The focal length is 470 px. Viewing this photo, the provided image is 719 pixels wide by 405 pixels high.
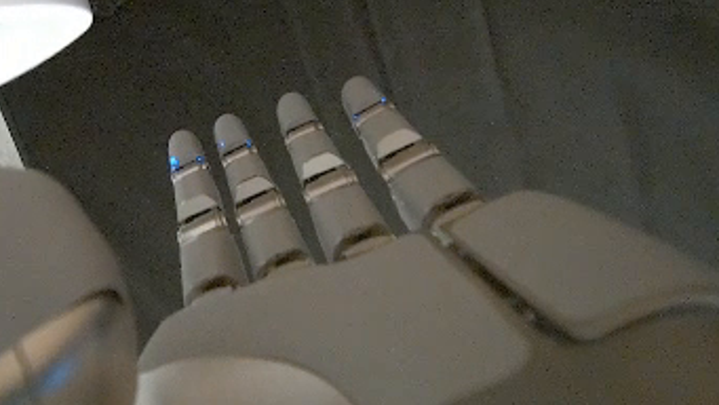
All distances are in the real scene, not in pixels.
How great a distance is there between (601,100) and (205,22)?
1.409 feet

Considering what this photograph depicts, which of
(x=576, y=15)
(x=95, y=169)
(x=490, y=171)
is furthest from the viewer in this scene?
(x=95, y=169)

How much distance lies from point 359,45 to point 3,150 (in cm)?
82.9

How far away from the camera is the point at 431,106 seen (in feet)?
1.72

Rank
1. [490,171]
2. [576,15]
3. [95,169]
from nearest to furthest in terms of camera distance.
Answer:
[576,15]
[490,171]
[95,169]

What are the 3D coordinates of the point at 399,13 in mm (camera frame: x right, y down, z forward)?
(38, -179, 497)

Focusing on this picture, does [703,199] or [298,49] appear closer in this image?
[703,199]

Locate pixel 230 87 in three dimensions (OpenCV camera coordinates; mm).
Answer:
(-169, -140, 594)

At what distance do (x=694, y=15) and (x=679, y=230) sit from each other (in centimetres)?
16.6

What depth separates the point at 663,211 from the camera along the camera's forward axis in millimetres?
498

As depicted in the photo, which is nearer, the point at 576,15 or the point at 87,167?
the point at 576,15

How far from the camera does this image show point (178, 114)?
64.0cm

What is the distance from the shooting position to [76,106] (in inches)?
28.10

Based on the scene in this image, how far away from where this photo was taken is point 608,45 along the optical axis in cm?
46.1

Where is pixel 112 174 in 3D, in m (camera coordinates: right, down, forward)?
(-0.424, -0.041, 0.739)

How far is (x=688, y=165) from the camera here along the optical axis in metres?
0.48

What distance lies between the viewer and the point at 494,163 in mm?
526

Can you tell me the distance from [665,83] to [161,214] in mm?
632

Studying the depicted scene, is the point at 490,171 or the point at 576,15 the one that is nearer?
the point at 576,15

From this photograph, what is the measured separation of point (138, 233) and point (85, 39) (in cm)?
31.9

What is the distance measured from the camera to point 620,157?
0.49 metres

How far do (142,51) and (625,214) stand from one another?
0.59 m

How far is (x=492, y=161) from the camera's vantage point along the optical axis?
52.6cm
